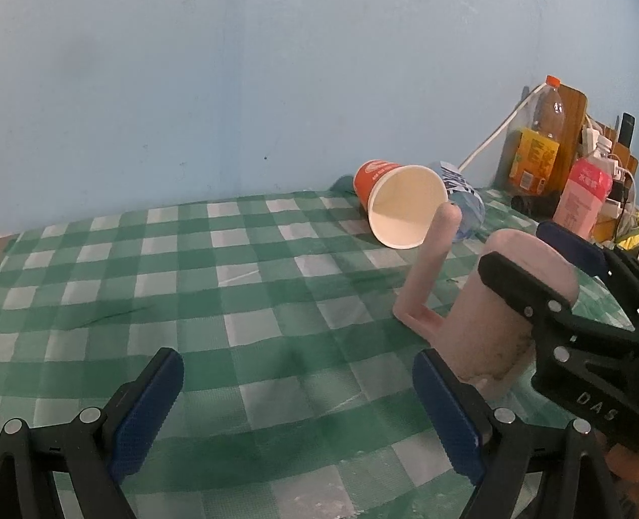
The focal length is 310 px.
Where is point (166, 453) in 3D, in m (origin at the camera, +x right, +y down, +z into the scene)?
(-0.077, 0.101, 0.123)

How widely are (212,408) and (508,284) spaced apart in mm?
168

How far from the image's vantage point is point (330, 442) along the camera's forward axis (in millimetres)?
146

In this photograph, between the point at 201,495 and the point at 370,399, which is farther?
the point at 370,399

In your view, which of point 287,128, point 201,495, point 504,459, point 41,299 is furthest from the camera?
point 287,128

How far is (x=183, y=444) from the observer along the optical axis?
0.426ft

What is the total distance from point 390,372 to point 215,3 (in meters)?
0.373

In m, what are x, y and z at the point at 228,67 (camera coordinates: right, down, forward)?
(-0.094, -0.207, 0.276)

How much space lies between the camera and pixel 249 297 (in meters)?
0.230

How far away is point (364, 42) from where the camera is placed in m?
0.311

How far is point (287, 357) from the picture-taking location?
0.189 meters

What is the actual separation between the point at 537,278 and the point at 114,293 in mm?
286

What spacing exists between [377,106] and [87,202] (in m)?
0.387

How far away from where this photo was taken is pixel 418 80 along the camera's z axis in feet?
1.209

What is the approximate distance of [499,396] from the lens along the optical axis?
0.170 m

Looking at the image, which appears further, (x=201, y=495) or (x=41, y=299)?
(x=41, y=299)

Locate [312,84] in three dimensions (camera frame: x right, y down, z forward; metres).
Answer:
(-0.005, -0.206, 0.325)

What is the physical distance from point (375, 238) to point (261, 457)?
0.800 ft

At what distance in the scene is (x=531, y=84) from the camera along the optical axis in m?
0.447

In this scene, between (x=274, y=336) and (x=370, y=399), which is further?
(x=274, y=336)

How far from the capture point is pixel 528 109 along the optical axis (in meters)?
0.474

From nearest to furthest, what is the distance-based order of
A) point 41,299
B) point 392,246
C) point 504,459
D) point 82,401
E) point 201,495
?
point 504,459, point 201,495, point 82,401, point 41,299, point 392,246

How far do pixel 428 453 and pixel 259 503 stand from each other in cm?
9.5
